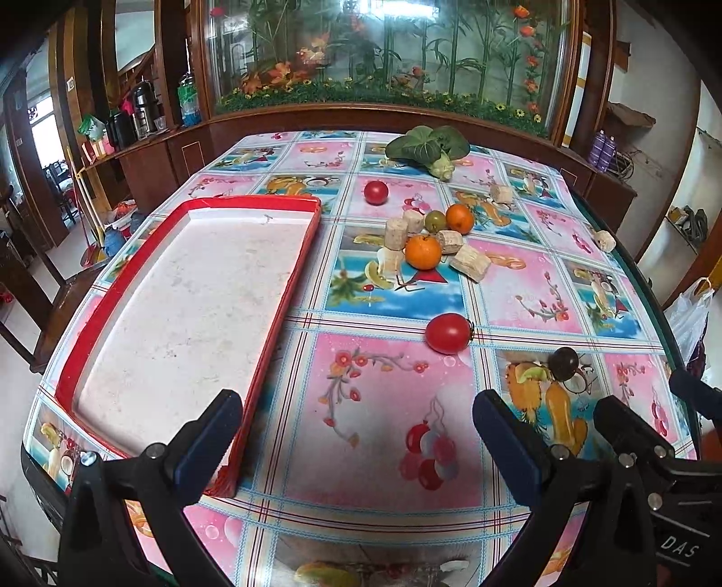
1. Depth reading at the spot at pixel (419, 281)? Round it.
Approximately 25 cm.
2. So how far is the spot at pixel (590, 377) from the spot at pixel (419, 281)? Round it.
~19 cm
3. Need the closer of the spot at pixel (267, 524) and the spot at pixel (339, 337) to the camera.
The spot at pixel (267, 524) is closest.
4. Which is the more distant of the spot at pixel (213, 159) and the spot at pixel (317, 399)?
The spot at pixel (213, 159), I'd say.
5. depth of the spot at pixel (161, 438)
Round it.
About 14 cm from the camera.
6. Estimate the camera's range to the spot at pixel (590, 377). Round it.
It's about 18 cm away.
